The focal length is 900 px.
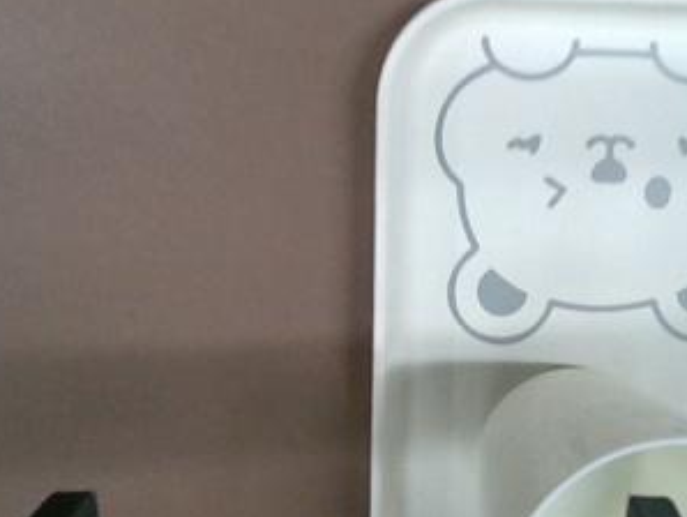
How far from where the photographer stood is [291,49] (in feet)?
0.824

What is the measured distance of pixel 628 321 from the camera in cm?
26.4

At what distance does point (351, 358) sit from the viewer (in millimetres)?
268

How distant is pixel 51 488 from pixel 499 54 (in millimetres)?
181

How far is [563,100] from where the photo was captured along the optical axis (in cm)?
25.1

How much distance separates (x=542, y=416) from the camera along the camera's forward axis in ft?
0.755

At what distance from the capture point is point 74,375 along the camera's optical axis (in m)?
0.267

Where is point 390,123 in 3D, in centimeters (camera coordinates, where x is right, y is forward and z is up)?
(1.4, 25.1, 3.8)

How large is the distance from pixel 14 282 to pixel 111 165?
44 millimetres

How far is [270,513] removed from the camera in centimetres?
27.6

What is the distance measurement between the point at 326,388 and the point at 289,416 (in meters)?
0.014

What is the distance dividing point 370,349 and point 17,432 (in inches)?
4.12

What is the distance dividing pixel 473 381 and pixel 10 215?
14.1 cm

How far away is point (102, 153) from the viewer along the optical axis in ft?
0.839

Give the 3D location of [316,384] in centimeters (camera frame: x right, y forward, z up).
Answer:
(-0.7, 26.9, -3.7)

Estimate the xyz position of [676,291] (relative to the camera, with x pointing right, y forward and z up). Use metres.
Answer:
(0.100, 0.263, -0.010)

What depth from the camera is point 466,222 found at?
0.258m

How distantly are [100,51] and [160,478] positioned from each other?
0.125m
